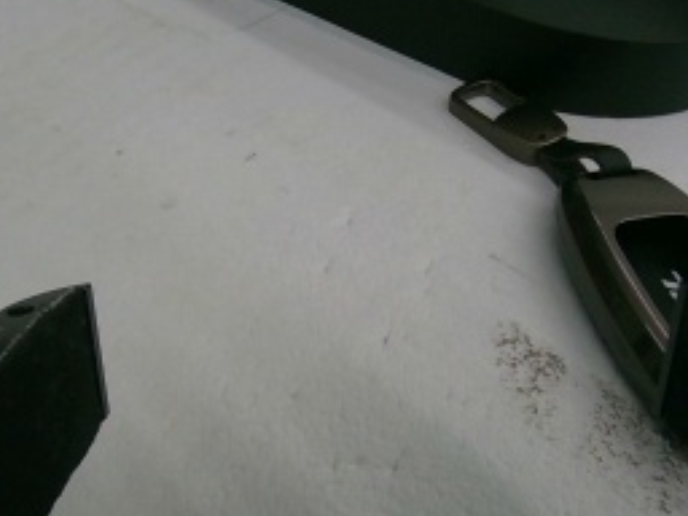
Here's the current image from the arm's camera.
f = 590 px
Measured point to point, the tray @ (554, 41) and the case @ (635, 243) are 7.9 cm apart.
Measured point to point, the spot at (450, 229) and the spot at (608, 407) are 6.5 cm apart.
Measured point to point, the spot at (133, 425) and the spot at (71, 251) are 6.0 cm apart.
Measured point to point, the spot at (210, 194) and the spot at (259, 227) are 2.1 cm apart.
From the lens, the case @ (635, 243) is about 15.8 cm away.
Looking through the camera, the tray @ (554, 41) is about 19.8 cm away.
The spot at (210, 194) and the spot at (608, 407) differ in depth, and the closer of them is the spot at (608, 407).
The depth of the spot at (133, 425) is 13.3 cm.
